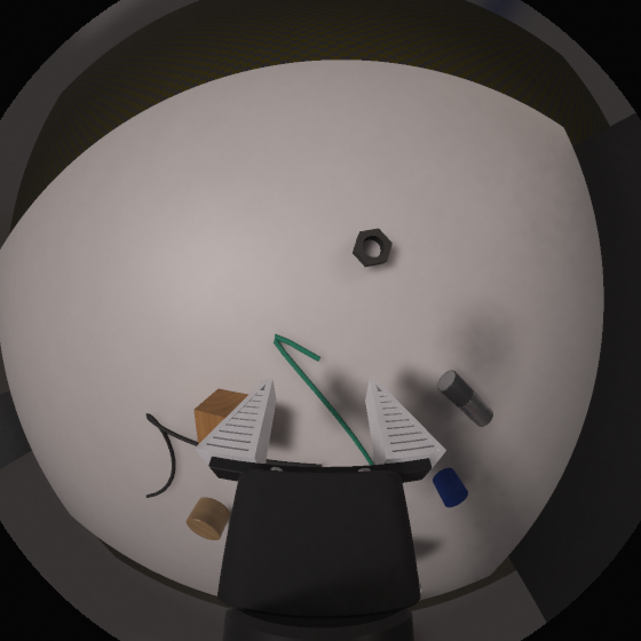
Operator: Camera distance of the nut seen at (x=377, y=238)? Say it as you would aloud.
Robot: seventeen centimetres
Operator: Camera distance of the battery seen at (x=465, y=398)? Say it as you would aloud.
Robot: sixteen centimetres
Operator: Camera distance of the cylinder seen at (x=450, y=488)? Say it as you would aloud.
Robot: seventeen centimetres
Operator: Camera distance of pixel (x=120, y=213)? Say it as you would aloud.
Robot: eighteen centimetres
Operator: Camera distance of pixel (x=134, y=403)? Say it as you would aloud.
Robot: twenty centimetres
